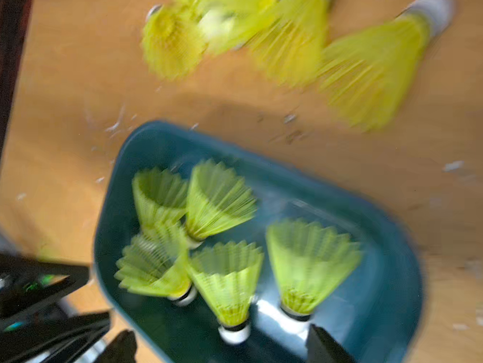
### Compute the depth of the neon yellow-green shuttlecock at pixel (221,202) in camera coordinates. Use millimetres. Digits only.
200

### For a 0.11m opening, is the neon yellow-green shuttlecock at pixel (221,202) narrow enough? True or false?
True.

